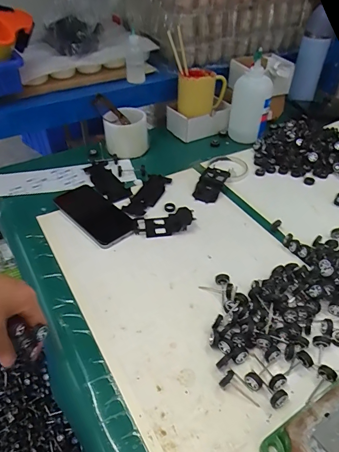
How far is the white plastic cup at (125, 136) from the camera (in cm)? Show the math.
Edges: (125, 107), (125, 159)
True size ~ 10.9 cm
Size in the image = 159 - 107 = 52 px
Focal length ~ 350 px
Distance = focal length * true size / size in the image = 350 * 10.9 / 52 = 73.4 cm
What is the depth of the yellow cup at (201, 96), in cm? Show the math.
Edges: (197, 67), (197, 117)
True size ~ 11.2 cm
Size in the image = 117 - 67 = 50 px
Distance = focal length * true size / size in the image = 350 * 11.2 / 50 = 78.4 cm
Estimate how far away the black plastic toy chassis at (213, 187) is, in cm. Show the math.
Edges: (219, 169), (201, 201)
True size ~ 7.0 cm
Size in the image = sqrt((219 - 201)**2 + (201 - 169)**2) = 37 px
Distance = focal length * true size / size in the image = 350 * 7.0 / 37 = 66.2 cm
